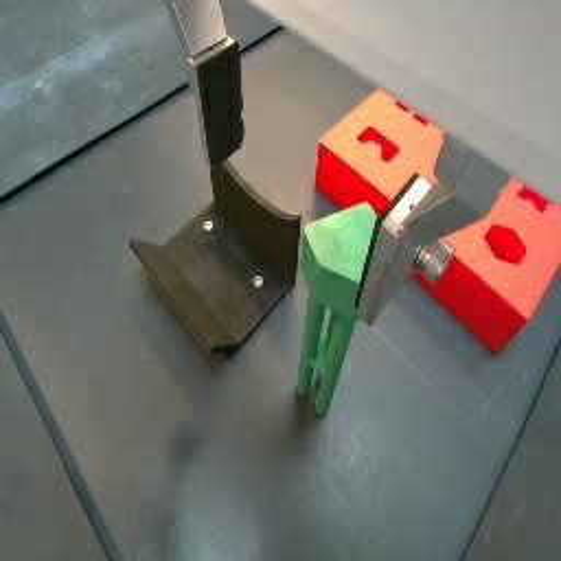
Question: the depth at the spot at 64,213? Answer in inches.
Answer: 15.1

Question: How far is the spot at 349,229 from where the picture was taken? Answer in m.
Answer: 0.178

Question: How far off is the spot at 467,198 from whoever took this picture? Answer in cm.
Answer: 8.6

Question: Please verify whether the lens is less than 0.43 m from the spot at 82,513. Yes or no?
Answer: yes

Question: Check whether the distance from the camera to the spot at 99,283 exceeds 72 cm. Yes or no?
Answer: no

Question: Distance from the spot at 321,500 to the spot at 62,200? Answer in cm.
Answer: 36.6

